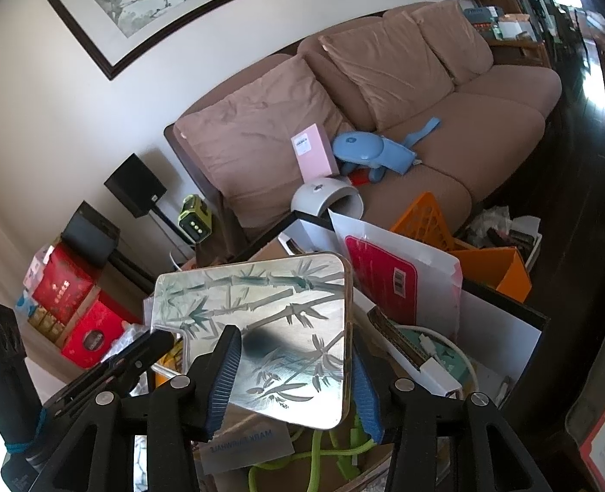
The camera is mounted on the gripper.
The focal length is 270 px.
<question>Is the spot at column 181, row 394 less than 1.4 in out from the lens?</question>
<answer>no</answer>
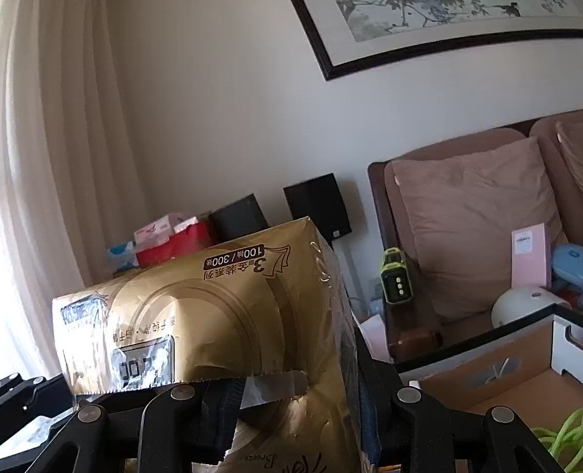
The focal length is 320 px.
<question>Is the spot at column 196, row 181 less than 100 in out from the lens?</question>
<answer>yes</answer>
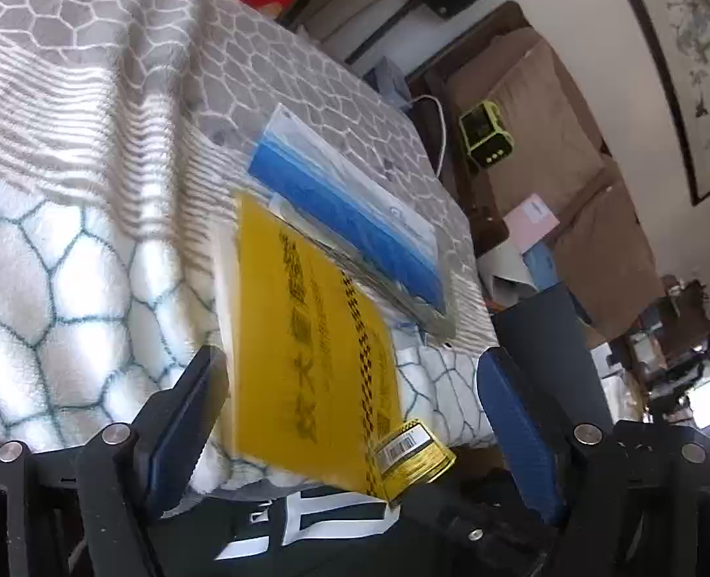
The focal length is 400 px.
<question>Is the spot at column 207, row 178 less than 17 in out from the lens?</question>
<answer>yes</answer>
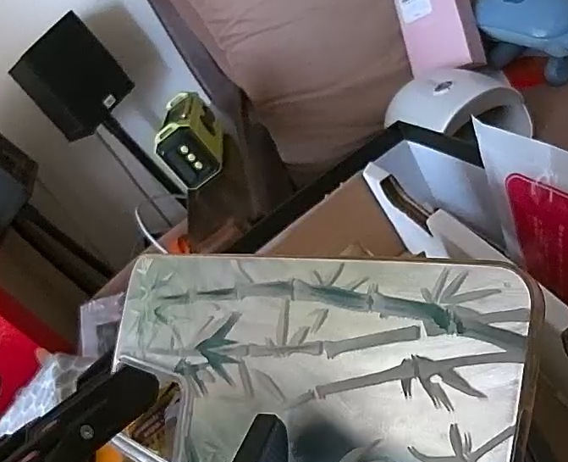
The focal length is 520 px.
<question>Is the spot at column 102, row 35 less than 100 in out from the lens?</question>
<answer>yes</answer>
